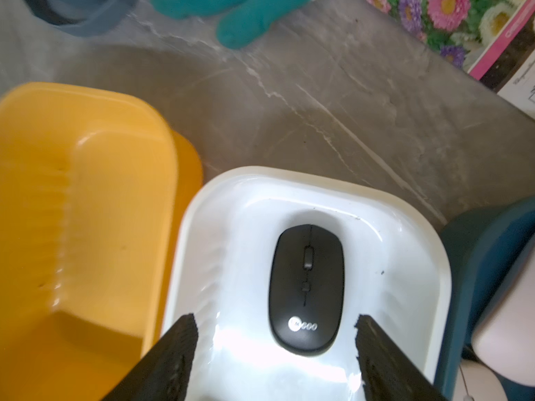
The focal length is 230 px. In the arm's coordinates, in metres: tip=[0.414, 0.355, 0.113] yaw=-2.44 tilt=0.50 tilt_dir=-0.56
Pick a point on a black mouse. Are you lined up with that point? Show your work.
Black mouse: at (306, 292)
Spot straight below the gripper: (284, 272)
Error right in the picture ≈ 0.015 m
Error up in the picture ≈ -0.011 m
Picture right, in the arm's axes = (cos(yaw), sin(yaw)) = (cos(-2.44), sin(-2.44)) = (-0.764, -0.645)
Picture up, in the arm's axes = (-sin(yaw), cos(yaw)) = (0.645, -0.764)
Move = error right · picture right + error up · picture up = 0.015 · (-0.764, -0.645) + (-0.011) · (0.645, -0.764) = (-0.019, -0.001) m
Goal = tip + move = (0.414, 0.355) + (-0.019, -0.001) = (0.395, 0.354) m
Distance to move = √((-0.019)² + (-0.001)²) = 0.019 m
Lined up (within 0.02 m)? 0.019 < 0.02, so yes
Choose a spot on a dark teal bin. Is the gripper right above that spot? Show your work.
Dark teal bin: at (485, 237)
Spot straight below the gripper: (284, 272)
Error right in the picture ≈ 0.106 m
Error up in the picture ≈ 0.029 m
Picture right, in the arm's axes = (cos(yaw), sin(yaw)) = (cos(-2.44), sin(-2.44)) = (-0.764, -0.645)
Picture up, in the arm's axes = (-sin(yaw), cos(yaw)) = (0.645, -0.764)
Move = error right · picture right + error up · picture up = 0.106 · (-0.764, -0.645) + 0.029 · (0.645, -0.764) = (-0.062, -0.091) m
Goal = tip + move = (0.414, 0.355) + (-0.062, -0.091) = (0.352, 0.264) m
Distance to move = √((-0.062)² + (-0.091)²) = 0.110 m
Lined up (within 0.02 m)? 0.110 ≥ 0.02, so no
